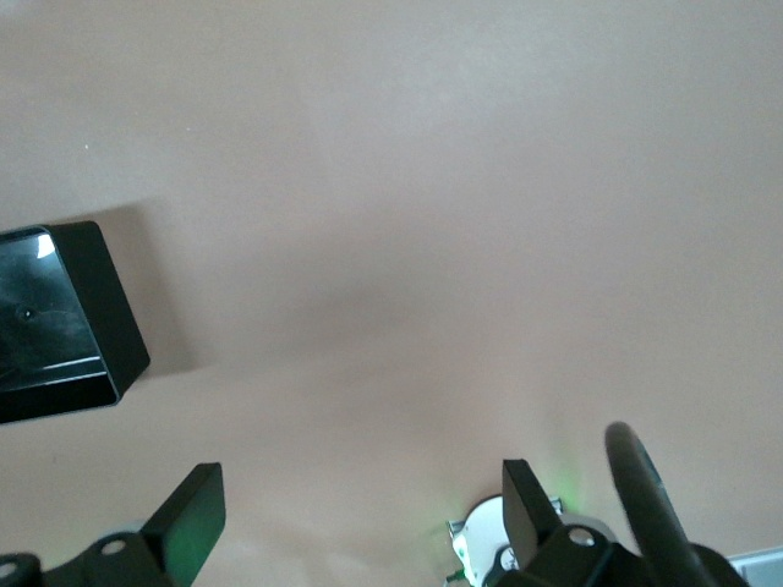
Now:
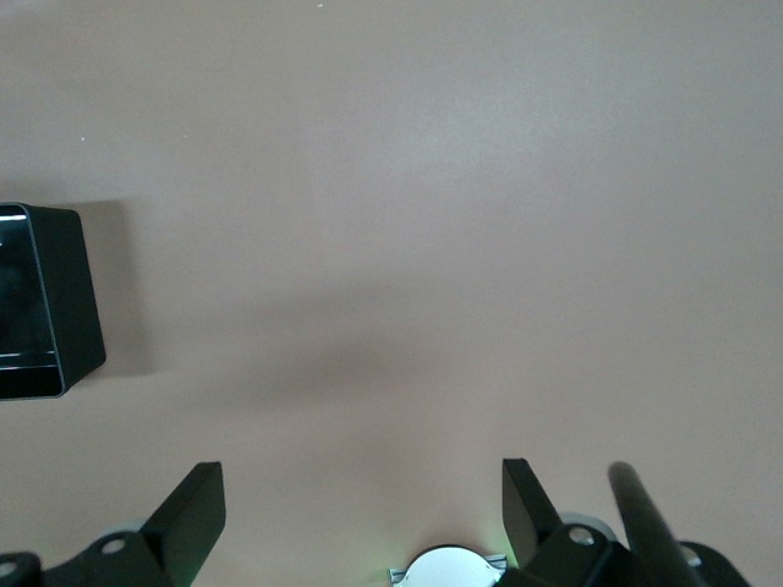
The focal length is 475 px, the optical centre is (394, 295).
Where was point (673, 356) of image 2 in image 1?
[715, 289]
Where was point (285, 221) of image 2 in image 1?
[303, 203]
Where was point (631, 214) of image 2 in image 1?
[663, 147]
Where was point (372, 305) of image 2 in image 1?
[402, 275]
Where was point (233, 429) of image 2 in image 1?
[282, 411]
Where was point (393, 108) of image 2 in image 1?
[398, 67]
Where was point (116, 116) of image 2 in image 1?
[115, 118]
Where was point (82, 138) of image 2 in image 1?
[86, 146]
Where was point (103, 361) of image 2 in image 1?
[148, 363]
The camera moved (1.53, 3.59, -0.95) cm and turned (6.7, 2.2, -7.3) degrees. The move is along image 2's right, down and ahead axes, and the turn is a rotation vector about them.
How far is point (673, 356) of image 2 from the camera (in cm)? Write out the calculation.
In image 1: (715, 289)
Lens distortion: small
Corrected for the turn = (715, 289) rotated by (-6.7, -2.2, 7.3) degrees = (687, 383)
Shift in y = 383 - 356 = 27 px
Pixels from centre = 383 - 295 = 88 px
Depth = (focal length * move down - pixels from centre * move ahead) / shift = (475 * 3.59 - 88 * (-0.95)) / 27 = (1705.25 - (-83.6)) / 27 = 1788.85 / 27 = 66.3 cm
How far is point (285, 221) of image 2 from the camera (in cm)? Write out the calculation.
In image 1: (303, 203)
Lens distortion: small
Corrected for the turn = (303, 203) rotated by (-6.7, -2.2, 7.3) degrees = (295, 247)
Shift in y = 247 - 221 = 26 px
Pixels from centre = 247 - 295 = -48 px
Depth = (focal length * move down - pixels from centre * move ahead) / shift = (475 * 3.59 - (-48) * (-0.95)) / 26 = (1705.25 - 45.6) / 26 = 1659.65 / 26 = 63.8 cm
